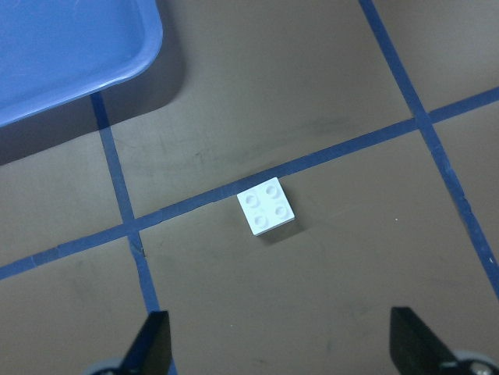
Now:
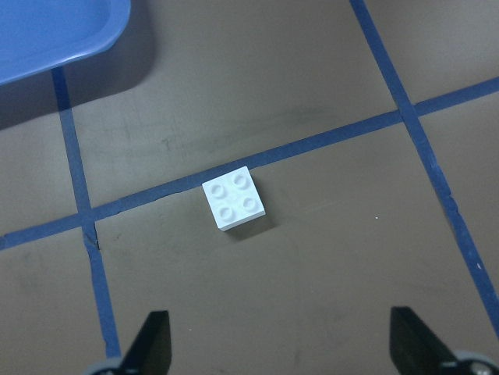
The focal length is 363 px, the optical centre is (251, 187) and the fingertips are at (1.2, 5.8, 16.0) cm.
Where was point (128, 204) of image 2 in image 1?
[168, 214]
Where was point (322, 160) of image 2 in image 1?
[344, 168]
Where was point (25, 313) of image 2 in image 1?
[81, 316]
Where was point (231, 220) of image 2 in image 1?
[265, 226]
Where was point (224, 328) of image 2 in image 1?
[261, 323]
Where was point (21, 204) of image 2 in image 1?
[70, 217]
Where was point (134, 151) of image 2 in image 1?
[171, 165]
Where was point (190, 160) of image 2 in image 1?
[222, 172]
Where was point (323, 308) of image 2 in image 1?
[350, 303]
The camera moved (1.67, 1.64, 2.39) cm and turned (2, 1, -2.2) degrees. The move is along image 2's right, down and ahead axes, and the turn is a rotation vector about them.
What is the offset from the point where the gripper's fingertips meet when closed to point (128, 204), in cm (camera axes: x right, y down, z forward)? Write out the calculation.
Match in image 1: (168, 214)
Lens distortion: small
Without the rotation = (168, 214) rotated by (-2, -1, 2.2) degrees = (160, 224)
Parallax in x = 160 - 128 = 32 px
Pixels from centre = 160 - 251 = -91 px
Depth = (focal length * move right - pixels from centre * move ahead) / parallax = (363 * 1.67 - (-91) * 2.39) / 32 = (606.21 - (-217.49)) / 32 = 823.7 / 32 = 25.7 cm
Right of the camera = (x - centre x) * depth / focal length = (128 - 251) * 25.7 / 363 = -8.7 cm
Down from the camera = (y - centre y) * depth / focal length = (204 - 187) * 25.7 / 363 = 1.2 cm
From the fingertips = (right, down, depth) - fingertips = (-8.7, 1.2, 25.7) - (1.2, 5.8, 16.0) = (-9.9, -4.6, 9.7) cm
Would closing now pinch that exact spot? no
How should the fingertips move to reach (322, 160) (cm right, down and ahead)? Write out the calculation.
Match in image 1: (344, 168)
Lens distortion: small
Without the rotation = (344, 168) rotated by (-2, -1, 2.2) degrees = (338, 184)
Parallax in y = 184 - 160 = 24 px
Pixels from centre = 184 - 187 = -3 px
Depth = (focal length * move down - pixels from centre * move ahead) / parallax = (363 * 1.64 - (-3) * 2.39) / 24 = (595.32 - (-7.17)) / 24 = 602.49 / 24 = 25.1 cm
Right of the camera = (x - centre x) * depth / focal length = (322 - 251) * 25.1 / 363 = 4.9 cm
Down from the camera = (y - centre y) * depth / focal length = (160 - 187) * 25.1 / 363 = -1.9 cm
From the fingertips = (right, down, depth) - fingertips = (4.9, -1.9, 25.1) - (1.2, 5.8, 16.0) = (3.7, -7.7, 9.1) cm
Would closing now pinch that exact spot? no
